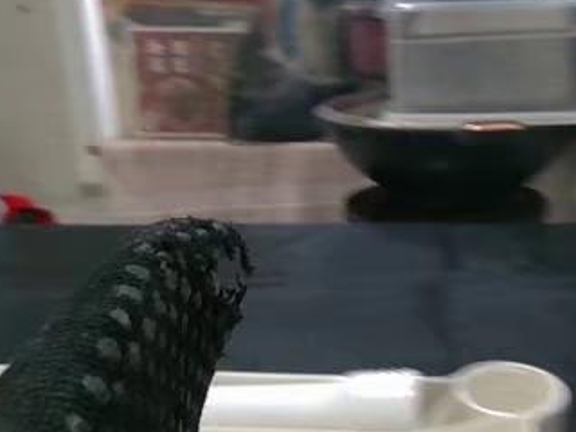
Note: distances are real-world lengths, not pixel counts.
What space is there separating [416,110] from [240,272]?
0.78m

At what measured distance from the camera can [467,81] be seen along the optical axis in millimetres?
830

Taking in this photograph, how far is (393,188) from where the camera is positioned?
96.2 cm

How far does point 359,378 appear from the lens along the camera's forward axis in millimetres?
346

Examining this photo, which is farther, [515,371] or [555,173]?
[555,173]

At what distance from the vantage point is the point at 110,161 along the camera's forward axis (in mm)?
1373

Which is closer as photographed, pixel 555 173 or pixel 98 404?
pixel 98 404

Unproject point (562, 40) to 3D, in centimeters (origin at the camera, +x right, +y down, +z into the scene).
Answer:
(30.8, -19.8, 79.1)

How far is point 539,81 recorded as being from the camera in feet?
2.66

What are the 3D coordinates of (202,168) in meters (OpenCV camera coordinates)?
(-0.148, -0.084, 1.331)

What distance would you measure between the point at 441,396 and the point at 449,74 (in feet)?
1.82

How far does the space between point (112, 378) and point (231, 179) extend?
125.7 centimetres

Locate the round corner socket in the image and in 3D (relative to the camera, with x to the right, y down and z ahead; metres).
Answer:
(508, 391), at (0.111, 0.089, 0.357)

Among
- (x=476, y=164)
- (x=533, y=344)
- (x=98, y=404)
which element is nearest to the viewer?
(x=98, y=404)

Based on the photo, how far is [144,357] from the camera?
0.07m

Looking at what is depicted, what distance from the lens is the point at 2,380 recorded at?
0.222 ft

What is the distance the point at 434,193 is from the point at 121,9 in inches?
28.20

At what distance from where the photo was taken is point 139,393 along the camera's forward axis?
73mm
